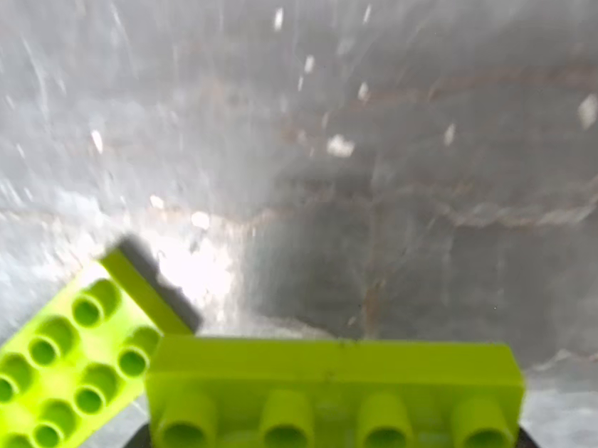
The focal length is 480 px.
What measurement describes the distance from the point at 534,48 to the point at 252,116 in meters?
0.068

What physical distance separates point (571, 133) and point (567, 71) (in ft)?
0.045

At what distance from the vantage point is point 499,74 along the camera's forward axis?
0.105 m

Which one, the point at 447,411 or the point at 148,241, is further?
the point at 148,241

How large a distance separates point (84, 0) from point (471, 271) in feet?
0.370

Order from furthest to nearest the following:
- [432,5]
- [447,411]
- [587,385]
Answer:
1. [587,385]
2. [432,5]
3. [447,411]

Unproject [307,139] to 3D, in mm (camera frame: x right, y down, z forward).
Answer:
(2, -20, 116)

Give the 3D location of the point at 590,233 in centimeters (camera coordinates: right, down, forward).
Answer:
(7.2, 0.2, 11.3)

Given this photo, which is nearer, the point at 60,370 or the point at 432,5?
the point at 432,5

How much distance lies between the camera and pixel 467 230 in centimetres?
11.7

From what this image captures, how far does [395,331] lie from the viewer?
0.127 metres

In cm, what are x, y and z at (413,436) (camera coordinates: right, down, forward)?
(1.9, 3.2, 8.1)

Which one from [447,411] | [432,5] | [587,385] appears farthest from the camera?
[587,385]

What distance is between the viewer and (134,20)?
0.113 metres

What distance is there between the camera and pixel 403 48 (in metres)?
0.106

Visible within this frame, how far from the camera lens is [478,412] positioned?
77mm

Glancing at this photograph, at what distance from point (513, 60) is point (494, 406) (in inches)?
2.77

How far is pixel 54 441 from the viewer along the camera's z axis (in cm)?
13.6

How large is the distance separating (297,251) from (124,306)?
4.4 cm

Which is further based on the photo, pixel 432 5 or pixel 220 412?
pixel 432 5

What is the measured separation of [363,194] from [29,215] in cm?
8.7

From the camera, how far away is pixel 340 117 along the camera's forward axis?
0.113 metres

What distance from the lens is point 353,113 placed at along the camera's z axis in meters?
0.112
